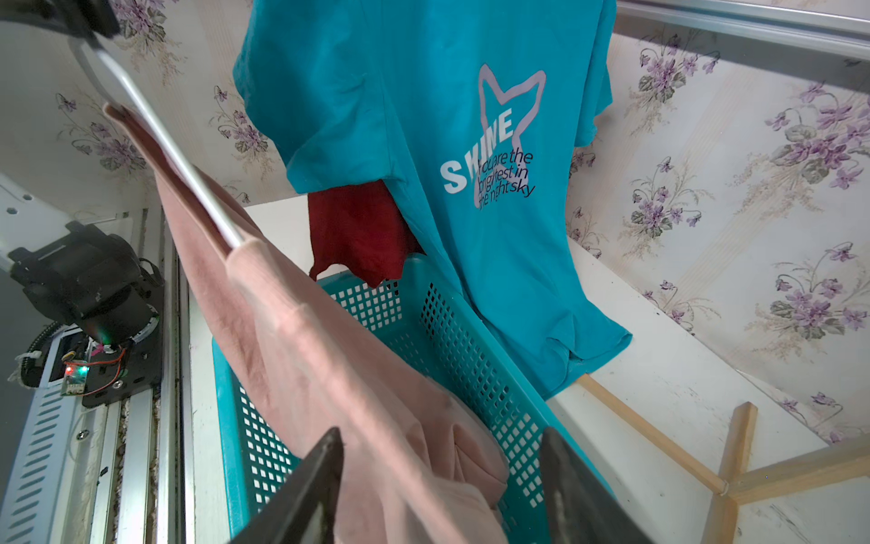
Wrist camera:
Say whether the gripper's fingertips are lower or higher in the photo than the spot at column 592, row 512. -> Higher
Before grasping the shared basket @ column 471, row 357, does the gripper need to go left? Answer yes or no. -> No
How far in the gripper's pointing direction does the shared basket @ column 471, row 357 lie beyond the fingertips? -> 22.2 cm
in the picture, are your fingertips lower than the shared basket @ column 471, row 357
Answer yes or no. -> Yes
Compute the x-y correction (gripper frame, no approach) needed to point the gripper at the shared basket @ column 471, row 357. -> 3.7 cm right, then 16.3 cm down
